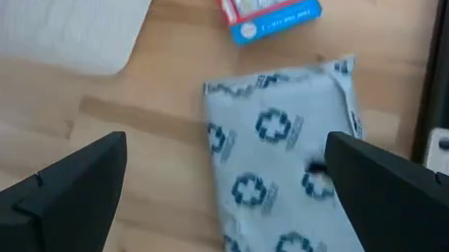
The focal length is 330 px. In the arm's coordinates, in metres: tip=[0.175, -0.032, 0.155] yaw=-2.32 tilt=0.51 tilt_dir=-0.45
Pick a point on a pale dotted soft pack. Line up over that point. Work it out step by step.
Pale dotted soft pack: pixel (288, 156)
Where the gripper would land: (247, 142)
Error right in the image ≈ 0.027 m
Error up in the image ≈ -0.009 m
Image right, in the arm's axes = (cos(yaw), sin(yaw)) = (cos(-2.32), sin(-2.32)) = (-0.681, -0.732)
Image up, in the arm's axes = (-sin(yaw), cos(yaw)) = (0.732, -0.681)
Move = error right × image right + error up × image up = 0.027 × (-0.681, -0.732) + (-0.009) × (0.732, -0.681) = (-0.025, -0.014) m
Target = tip + move = (0.175, -0.032) + (-0.025, -0.014) = (0.150, -0.046) m
Length of the move = √((-0.025)² + (-0.014)²) = 0.029 m
Already lined up (within 0.02 m)? 0.029 ≥ 0.02, so no
